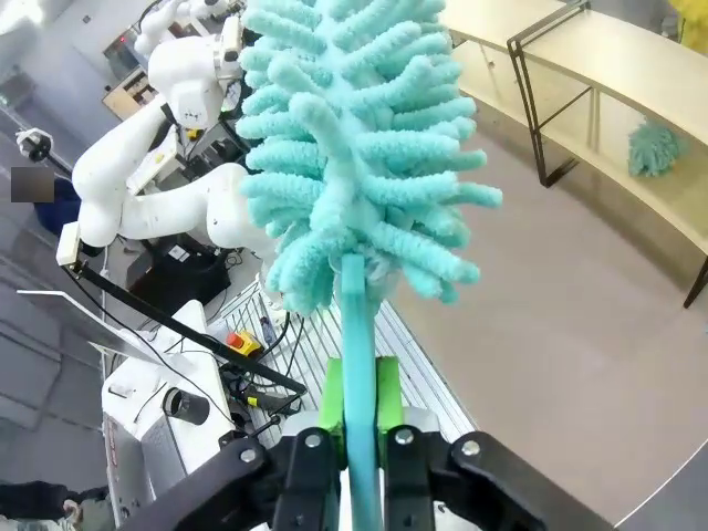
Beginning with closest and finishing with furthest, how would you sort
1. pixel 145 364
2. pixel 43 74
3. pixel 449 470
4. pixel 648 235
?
pixel 449 470 → pixel 648 235 → pixel 145 364 → pixel 43 74

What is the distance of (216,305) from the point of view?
8.353 feet

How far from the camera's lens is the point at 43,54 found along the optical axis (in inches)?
159.82

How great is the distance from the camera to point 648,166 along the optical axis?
0.508 meters

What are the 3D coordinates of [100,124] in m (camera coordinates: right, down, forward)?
(-4.078, -2.401, 5.203)

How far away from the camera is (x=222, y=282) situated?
2583 millimetres

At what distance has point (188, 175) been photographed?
2435 millimetres

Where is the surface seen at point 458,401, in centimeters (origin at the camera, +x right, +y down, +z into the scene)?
(18.3, 22.2, 65.9)

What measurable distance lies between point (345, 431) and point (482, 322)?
65.6cm

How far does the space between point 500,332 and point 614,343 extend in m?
0.211

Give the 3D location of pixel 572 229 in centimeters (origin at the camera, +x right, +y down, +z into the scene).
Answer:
(43.3, -8.8, 70.8)

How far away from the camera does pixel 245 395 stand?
3.443 ft

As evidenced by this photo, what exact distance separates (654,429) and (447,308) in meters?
0.452

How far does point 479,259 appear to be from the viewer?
0.781 m

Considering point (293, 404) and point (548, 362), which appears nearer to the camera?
point (548, 362)

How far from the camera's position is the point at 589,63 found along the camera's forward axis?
44.9 centimetres

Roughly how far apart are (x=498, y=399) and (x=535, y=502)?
0.622 m

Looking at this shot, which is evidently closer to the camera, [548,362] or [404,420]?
[404,420]

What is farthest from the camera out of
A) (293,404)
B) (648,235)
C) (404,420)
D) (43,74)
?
(43,74)

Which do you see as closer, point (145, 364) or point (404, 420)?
point (404, 420)

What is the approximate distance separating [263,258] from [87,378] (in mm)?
3212

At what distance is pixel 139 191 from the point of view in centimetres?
222.2

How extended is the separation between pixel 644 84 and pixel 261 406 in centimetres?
106.4
